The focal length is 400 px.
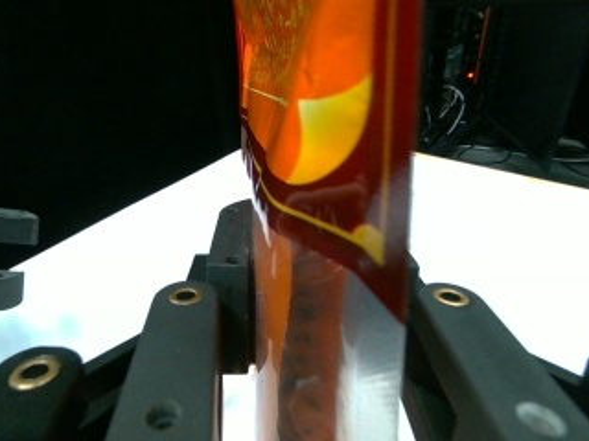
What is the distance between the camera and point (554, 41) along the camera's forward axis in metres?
1.40

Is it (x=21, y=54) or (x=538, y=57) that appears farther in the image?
(x=538, y=57)

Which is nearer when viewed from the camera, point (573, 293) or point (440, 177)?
point (573, 293)

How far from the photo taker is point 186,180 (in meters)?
0.49

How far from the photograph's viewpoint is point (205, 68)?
1257mm

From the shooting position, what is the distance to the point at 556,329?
26.9 cm

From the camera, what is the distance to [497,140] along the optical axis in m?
1.83

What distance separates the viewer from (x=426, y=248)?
0.35 m

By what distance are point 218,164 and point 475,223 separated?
31.2 centimetres

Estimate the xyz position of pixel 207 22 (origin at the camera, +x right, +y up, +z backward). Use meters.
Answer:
(-0.272, 0.613, -1.215)

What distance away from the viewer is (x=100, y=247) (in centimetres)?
38.8

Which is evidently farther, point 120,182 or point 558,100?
point 558,100

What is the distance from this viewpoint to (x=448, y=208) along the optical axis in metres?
0.39

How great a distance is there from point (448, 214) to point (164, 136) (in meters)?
1.01

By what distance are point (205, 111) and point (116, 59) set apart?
13.47 inches

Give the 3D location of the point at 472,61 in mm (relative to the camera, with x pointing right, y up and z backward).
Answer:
(764, 690, -1796)

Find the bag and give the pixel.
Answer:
(332, 138)

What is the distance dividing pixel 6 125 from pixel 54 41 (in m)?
0.23
